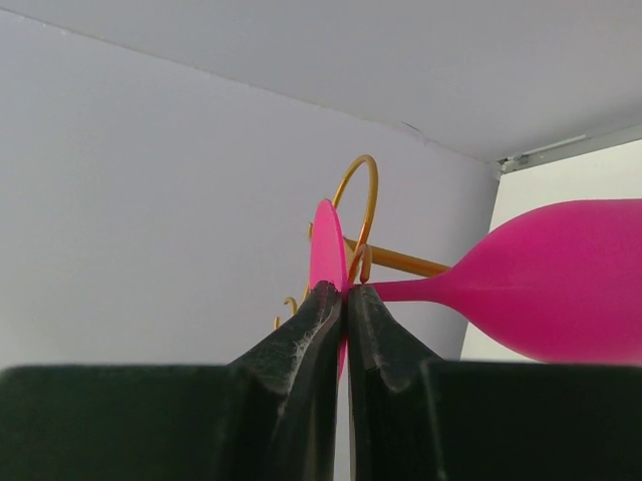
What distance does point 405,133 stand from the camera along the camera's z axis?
740mm

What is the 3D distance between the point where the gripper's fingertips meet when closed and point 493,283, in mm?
65

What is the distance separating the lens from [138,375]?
0.115 feet

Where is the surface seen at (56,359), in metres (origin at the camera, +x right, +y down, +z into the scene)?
(-0.370, 0.167, 0.634)

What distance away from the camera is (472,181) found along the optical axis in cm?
76.7

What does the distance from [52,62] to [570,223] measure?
0.715m

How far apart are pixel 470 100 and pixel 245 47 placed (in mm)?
302

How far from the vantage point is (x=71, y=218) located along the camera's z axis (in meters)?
0.640

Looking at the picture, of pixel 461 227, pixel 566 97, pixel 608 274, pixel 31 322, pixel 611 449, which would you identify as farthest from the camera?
pixel 461 227

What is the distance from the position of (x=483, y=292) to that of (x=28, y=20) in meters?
0.740

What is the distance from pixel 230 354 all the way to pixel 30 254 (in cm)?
31.2

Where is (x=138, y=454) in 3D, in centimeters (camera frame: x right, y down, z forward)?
(-1.3, 1.5, 3.1)

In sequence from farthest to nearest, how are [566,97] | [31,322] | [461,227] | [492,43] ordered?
[461,227] → [31,322] → [566,97] → [492,43]

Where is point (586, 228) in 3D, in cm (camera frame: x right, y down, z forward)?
(10.8, -0.5, 16.7)

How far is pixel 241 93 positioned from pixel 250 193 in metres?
0.158

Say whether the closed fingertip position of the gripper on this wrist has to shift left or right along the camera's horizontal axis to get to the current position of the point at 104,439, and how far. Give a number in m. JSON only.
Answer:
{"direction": "left", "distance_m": 0.024}

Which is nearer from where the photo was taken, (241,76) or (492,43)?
(492,43)

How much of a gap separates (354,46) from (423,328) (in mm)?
473

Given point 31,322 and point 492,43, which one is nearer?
point 492,43

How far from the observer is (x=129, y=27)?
1.961ft

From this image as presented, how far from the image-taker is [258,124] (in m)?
0.692

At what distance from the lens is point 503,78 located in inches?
18.46

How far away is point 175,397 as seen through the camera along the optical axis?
3.4 cm

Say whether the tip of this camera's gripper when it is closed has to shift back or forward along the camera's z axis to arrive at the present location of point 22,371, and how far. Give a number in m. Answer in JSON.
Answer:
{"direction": "back", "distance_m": 0.113}

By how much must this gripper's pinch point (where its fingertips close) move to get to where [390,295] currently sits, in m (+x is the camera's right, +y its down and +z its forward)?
(0.020, 0.005, 0.025)

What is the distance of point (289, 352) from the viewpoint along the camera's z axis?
8.5 cm

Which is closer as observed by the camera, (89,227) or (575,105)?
(575,105)
